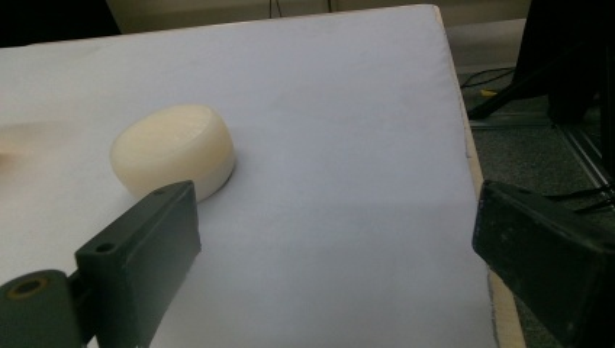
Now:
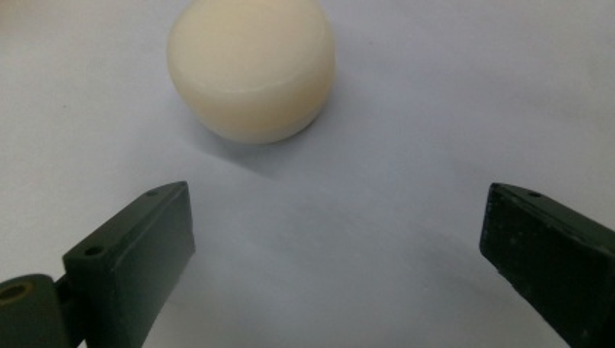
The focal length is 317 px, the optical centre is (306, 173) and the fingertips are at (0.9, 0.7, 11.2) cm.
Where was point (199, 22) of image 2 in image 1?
[131, 134]
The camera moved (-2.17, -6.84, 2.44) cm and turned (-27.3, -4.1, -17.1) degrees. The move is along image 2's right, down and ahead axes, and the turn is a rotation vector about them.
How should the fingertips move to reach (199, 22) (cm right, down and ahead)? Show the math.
In image 1: (131, 134)
Lens distortion: small
Without the rotation = (131, 134) rotated by (27.3, 4.1, 17.1) degrees = (170, -98)
Parallax in y = -98 - 22 = -120 px
Pixels from centre = -98 - 173 = -271 px
Depth = (focal length * move down - pixels from centre * move ahead) / parallax = (317 * (-6.84) - (-271) * 2.44) / (-120) = (-2168.28 - (-661.24)) / (-120) = -1507.04 / (-120) = 12.6 cm
Right of the camera = (x - centre x) * depth / focal length = (199 - 306) * 12.6 / 317 = -4.3 cm
Down from the camera = (y - centre y) * depth / focal length = (22 - 173) * 12.6 / 317 = -6.0 cm
From the fingertips = (right, down, depth) - fingertips = (-4.3, -6.0, 12.6) - (0.9, 0.7, 11.2) = (-5.2, -6.7, 1.4) cm
Is that point where the fingertips would close? no
